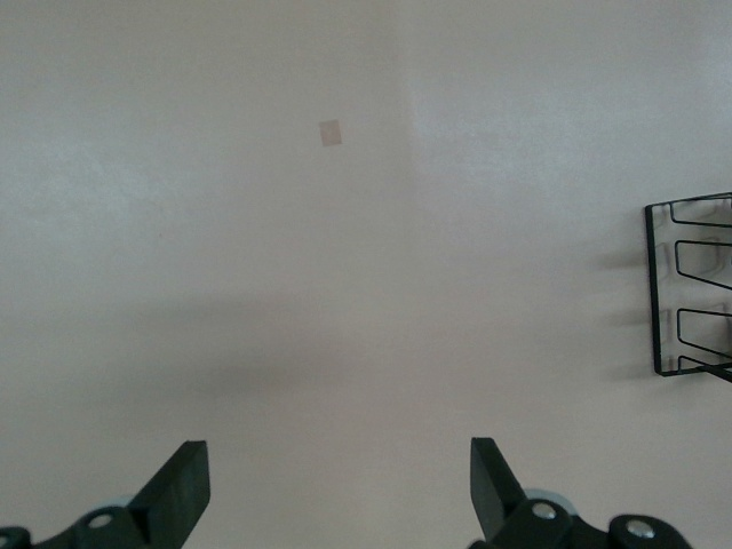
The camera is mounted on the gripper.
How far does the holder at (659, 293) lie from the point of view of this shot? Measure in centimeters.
Estimated at 57.2 centimeters.
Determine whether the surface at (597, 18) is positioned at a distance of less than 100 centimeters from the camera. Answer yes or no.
Yes
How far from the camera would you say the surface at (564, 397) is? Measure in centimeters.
The surface at (564, 397) sits about 59.2 centimeters away.
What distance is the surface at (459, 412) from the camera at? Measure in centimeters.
It's about 59.5 centimeters away.
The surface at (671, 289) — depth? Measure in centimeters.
I'd estimate 57.1 centimeters.
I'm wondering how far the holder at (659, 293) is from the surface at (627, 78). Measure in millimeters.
Around 273 millimeters.
